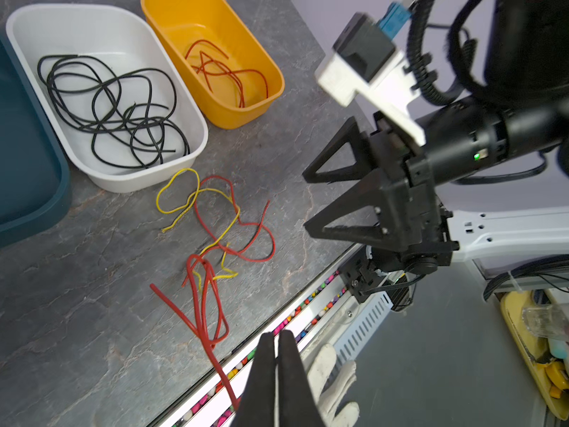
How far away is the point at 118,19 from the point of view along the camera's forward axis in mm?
334

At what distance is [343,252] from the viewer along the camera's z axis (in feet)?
1.534

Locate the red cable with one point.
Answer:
(222,373)

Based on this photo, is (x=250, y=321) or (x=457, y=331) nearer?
(x=250, y=321)

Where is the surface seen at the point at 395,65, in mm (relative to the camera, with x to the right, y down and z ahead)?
(73, -91, 161)

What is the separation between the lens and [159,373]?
274 millimetres

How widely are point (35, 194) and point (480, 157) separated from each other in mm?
445

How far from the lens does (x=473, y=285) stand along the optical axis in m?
0.610

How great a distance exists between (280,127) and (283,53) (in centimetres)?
21.5

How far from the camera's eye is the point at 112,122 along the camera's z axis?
0.330m

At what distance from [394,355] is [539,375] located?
0.437 meters

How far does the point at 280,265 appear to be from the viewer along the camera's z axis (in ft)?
1.279

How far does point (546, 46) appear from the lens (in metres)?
0.131

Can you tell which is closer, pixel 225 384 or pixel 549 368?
pixel 225 384

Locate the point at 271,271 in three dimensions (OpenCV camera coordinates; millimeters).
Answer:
(-22, 86, 380)

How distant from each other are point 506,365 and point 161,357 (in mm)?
717

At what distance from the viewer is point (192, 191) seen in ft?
1.184

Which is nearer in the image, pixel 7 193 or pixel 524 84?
pixel 524 84
